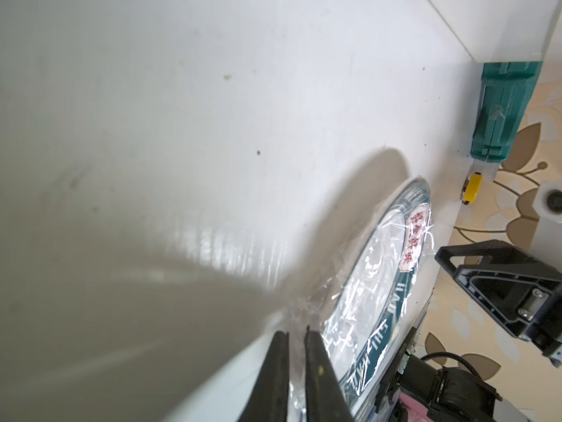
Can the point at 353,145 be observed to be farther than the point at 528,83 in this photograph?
No

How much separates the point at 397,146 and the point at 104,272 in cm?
14.9

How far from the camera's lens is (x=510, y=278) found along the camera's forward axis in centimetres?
21.4

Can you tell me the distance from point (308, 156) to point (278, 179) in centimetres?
1.5

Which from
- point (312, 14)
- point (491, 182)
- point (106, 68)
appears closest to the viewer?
point (106, 68)

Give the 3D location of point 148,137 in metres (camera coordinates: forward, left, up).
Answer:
(0.049, 0.026, 0.014)

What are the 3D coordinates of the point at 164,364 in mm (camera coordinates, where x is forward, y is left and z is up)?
(72, 34, -42)

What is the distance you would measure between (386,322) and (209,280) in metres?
0.167

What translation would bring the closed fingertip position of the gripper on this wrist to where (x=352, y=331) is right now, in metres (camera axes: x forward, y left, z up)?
(0.050, -0.038, -0.021)

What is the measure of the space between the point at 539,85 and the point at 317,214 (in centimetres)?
75.5

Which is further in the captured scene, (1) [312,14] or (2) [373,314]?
(2) [373,314]

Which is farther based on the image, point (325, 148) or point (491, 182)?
point (491, 182)

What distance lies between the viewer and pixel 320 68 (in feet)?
0.241

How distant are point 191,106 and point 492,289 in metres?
0.318

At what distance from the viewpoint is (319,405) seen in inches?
2.36

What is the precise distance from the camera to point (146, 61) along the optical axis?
0.045 meters

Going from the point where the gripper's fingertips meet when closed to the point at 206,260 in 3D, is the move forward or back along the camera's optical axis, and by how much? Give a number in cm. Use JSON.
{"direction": "back", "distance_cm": 2.4}

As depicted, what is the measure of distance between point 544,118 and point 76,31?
80.4 centimetres

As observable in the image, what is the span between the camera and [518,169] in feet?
1.745

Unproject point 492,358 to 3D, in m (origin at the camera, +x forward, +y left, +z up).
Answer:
(0.592, -0.572, -0.371)

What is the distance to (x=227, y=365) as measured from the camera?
93mm

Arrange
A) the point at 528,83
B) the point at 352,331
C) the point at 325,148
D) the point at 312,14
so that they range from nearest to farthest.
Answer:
1. the point at 312,14
2. the point at 325,148
3. the point at 352,331
4. the point at 528,83

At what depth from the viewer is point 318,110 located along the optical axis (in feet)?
0.258

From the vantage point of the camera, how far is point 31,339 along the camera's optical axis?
4.8 cm

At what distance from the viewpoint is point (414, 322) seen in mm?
509

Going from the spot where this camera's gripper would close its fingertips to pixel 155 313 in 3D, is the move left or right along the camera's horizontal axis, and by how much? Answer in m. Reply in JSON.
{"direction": "left", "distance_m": 0.040}

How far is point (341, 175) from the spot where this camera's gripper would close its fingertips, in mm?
69
